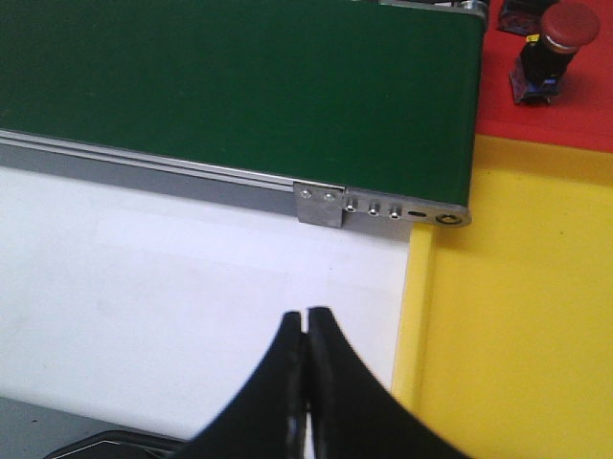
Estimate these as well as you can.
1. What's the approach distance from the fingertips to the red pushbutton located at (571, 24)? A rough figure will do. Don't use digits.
twenty-four centimetres
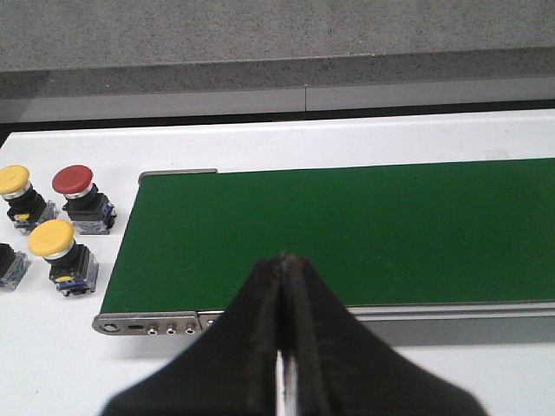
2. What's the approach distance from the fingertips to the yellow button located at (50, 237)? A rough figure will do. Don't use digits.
twenty-four centimetres
